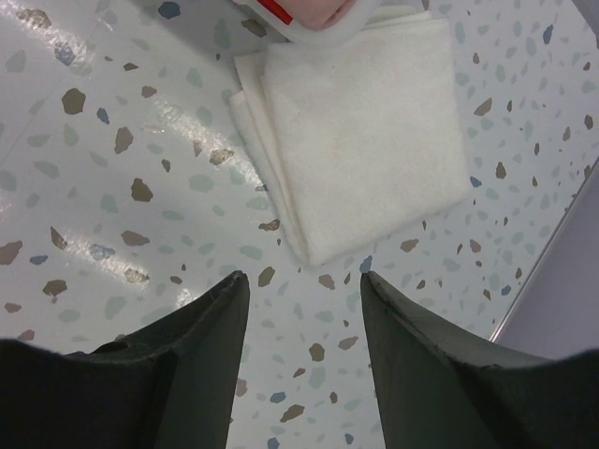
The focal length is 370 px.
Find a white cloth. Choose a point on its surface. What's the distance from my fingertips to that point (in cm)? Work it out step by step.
Where the fingertips would meet: at (303, 274), depth ≈ 14.9 cm
White cloth: at (348, 126), depth ≈ 31.0 cm
Ahead = object depth - fingertip depth = 31.0 - 14.9 = 16.1 cm
Right of the fingertips ≈ 3.6 cm
Down from the fingertips ≈ -10.5 cm
Straight-line distance = √(ahead² + right² + down²) = √(16.1² + 3.6² + (-10.5)²) = 19.6 cm
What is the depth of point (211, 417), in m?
0.090
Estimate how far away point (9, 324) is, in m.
0.273
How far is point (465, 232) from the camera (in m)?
0.409
